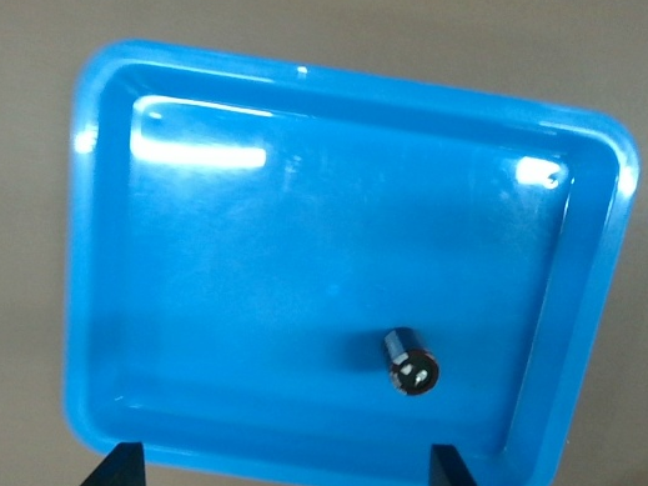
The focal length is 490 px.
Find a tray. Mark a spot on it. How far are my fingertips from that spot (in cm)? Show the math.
Where the fingertips would meet: at (286, 472), depth ≈ 16.4 cm
Tray: at (101, 235), depth ≈ 30.2 cm
Forward = object depth - fingertip depth = 30.2 - 16.4 = 13.8 cm
Right of the fingertips ≈ -12.5 cm
Down from the fingertips ≈ -9.6 cm
Total distance = sqrt(forward^2 + right^2 + down^2) = sqrt(13.8^2 + (-12.5)^2 + (-9.6)^2) = 20.9 cm
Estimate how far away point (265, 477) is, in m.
0.326
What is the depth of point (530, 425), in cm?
33.1
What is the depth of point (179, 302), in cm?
33.0
